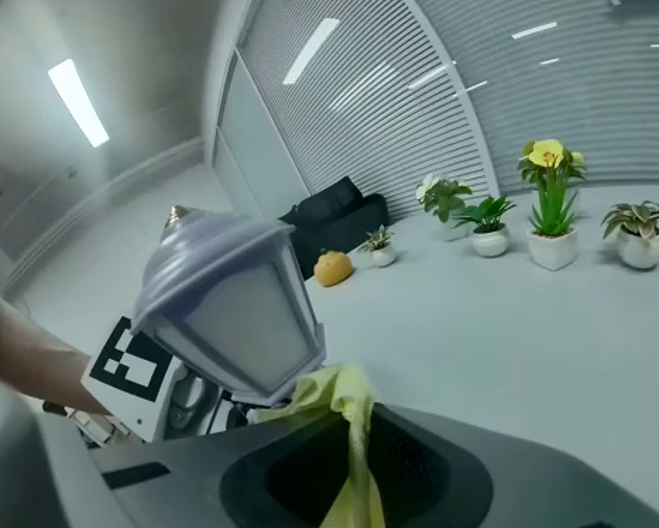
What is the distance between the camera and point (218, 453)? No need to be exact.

It's 46 millimetres away.

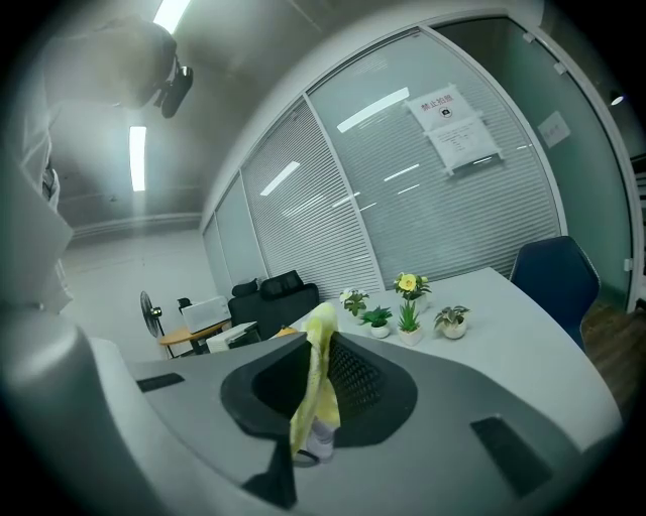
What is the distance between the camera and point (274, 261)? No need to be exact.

It's 1490 millimetres away.

